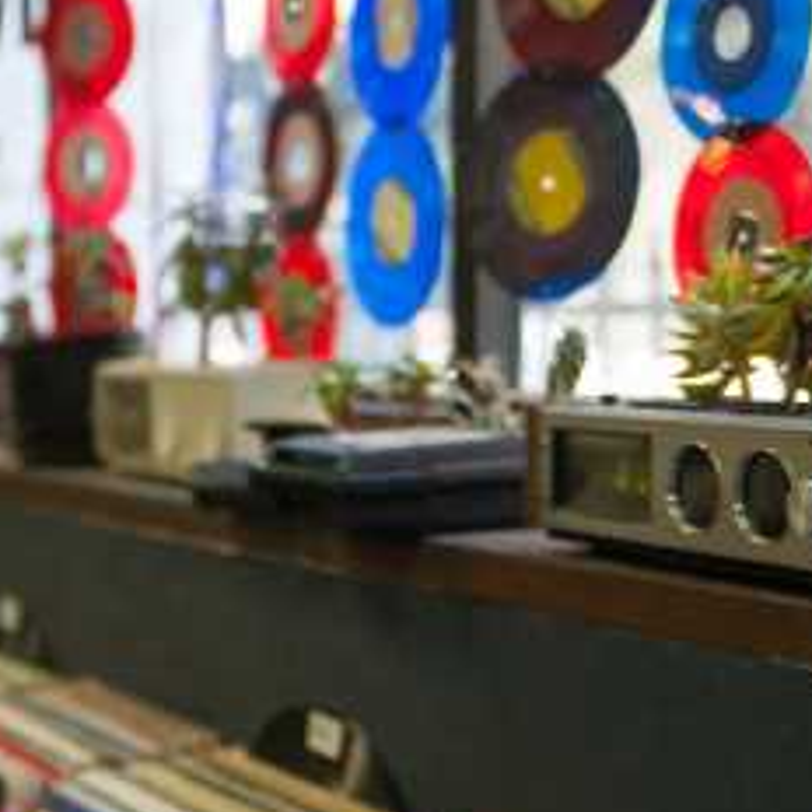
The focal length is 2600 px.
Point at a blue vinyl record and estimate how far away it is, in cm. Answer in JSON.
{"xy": [740, 36], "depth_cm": 204.1}
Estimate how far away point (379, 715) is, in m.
2.19
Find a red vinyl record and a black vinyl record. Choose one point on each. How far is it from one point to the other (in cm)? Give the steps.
Red vinyl record: at (747, 197), depth ≈ 203.5 cm
Black vinyl record: at (554, 183), depth ≈ 222.3 cm
Difference in the image plane ≈ 12.3 cm
Depth difference = 222.3 − 203.5 = 18.8 cm
Distance = √(difference in the image plane² + depth difference²) = √(12.3² + 18.8²) = 22.5 cm
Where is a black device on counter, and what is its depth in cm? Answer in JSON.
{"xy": [383, 481], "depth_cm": 204.4}
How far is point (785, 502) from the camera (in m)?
1.76
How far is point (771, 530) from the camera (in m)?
1.77
